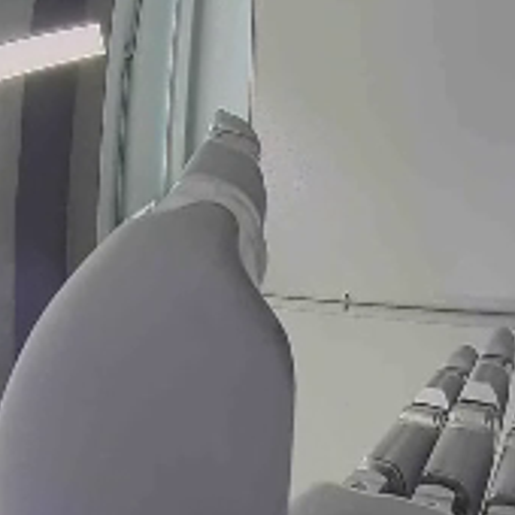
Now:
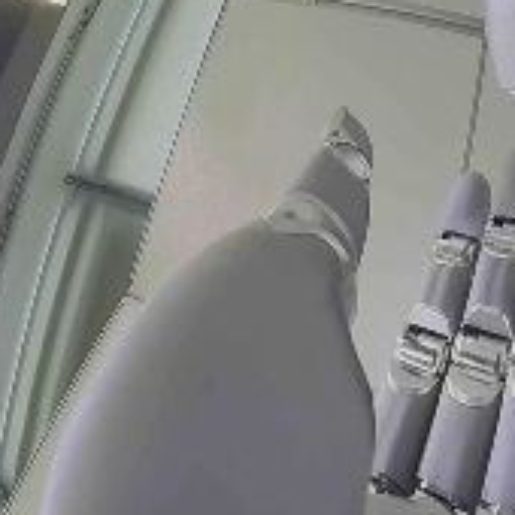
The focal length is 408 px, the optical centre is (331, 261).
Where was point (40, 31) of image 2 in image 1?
[92, 90]
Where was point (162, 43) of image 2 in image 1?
[209, 38]
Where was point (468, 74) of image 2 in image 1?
out of view
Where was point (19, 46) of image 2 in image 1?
[77, 114]
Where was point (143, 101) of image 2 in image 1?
[210, 100]
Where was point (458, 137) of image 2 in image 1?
out of view
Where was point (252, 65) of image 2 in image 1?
[306, 14]
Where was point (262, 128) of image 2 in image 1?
[336, 74]
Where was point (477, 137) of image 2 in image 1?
out of view
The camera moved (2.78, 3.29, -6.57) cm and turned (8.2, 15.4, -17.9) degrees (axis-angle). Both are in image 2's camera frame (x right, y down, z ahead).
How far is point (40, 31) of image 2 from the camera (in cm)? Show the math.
Match in image 1: (92, 90)
Lens distortion: too large to triangulate
Depth ~ 145.3 cm
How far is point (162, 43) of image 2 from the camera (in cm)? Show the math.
Match in image 1: (209, 38)
Lens distortion: too large to triangulate
Depth ~ 180.9 cm
